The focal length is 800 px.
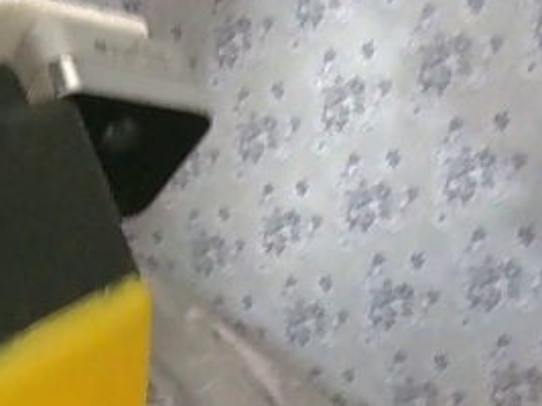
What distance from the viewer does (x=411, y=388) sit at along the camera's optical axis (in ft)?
2.097

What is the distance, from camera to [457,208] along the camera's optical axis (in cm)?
60.0

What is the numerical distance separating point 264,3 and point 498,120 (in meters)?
0.205

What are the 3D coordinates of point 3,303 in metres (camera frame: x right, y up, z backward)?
(-0.028, -0.011, -0.081)

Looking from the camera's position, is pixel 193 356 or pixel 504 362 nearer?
pixel 504 362

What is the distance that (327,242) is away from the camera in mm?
656

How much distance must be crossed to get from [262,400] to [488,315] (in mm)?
186

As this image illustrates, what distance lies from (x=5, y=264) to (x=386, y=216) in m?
0.556

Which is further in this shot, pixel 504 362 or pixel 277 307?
pixel 277 307

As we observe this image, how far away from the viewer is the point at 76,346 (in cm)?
8.4

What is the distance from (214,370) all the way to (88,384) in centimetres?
58.8

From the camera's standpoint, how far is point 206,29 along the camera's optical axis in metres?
0.683

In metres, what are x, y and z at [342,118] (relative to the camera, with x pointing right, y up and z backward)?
(0.053, 0.065, -0.634)

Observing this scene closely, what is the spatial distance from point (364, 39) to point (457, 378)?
10.45 inches

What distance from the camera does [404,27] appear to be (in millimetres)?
599

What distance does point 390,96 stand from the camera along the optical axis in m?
0.612

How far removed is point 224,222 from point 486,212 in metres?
0.224

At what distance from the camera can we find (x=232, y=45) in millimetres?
673

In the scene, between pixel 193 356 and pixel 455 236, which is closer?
pixel 455 236

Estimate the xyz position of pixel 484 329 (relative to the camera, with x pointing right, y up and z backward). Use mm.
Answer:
(155, -94, -605)

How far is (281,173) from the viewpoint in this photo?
2.193ft
